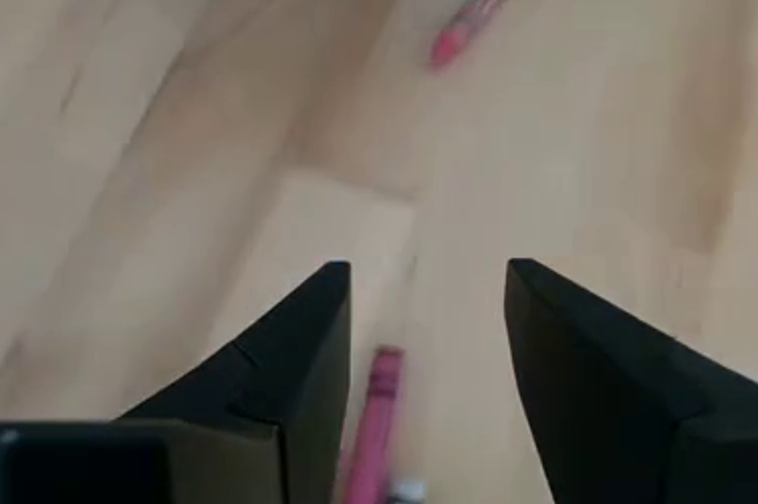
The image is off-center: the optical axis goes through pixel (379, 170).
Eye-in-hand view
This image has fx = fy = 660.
With axes x right, y down, z forward, give the vector in mm that goes from the camera to the pink crayon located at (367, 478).
Answer:
(-2, 79, 167)
